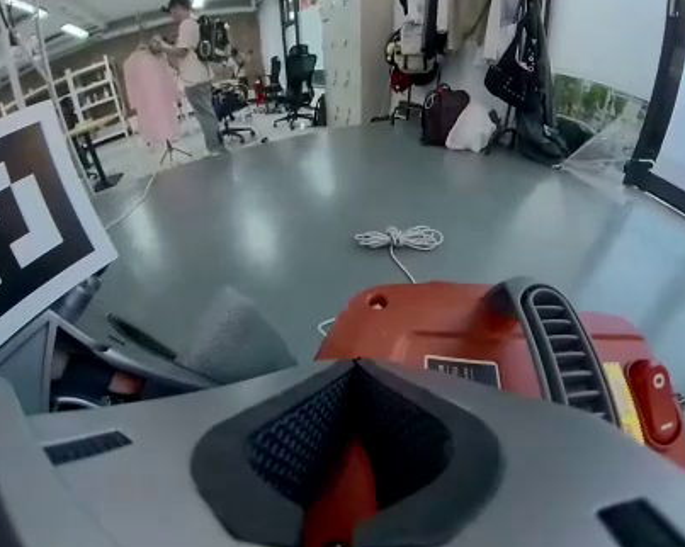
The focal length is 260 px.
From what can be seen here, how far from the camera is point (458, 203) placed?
1.06 metres

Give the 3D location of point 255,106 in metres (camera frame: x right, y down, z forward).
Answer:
(-1.938, -3.559, 4.718)

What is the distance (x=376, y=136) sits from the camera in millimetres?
1830

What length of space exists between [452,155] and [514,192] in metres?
0.57

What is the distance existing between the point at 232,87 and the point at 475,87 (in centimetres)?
292.1

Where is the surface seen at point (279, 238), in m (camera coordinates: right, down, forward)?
(-0.228, -0.122, 0.911)

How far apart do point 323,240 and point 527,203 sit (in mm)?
1005

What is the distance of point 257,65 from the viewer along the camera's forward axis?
15.668 ft

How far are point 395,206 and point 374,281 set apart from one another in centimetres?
44.8

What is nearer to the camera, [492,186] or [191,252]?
[191,252]

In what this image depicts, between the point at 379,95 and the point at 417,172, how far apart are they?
188.4 centimetres

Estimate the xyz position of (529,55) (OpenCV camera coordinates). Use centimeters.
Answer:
(123.1, -139.5, 107.2)

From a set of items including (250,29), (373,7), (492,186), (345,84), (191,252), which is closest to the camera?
(191,252)

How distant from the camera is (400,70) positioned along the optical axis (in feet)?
5.99

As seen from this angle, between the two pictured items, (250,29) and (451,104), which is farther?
(250,29)

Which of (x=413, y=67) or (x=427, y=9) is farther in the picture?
(x=413, y=67)

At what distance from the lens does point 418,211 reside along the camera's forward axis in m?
1.01

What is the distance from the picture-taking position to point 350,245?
871 millimetres

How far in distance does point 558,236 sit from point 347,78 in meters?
2.76

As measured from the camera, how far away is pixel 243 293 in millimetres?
729

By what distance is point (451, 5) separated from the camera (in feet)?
3.82

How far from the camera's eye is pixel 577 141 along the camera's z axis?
141.5cm

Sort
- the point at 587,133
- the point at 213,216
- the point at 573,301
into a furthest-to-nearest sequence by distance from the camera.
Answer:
the point at 587,133 → the point at 213,216 → the point at 573,301
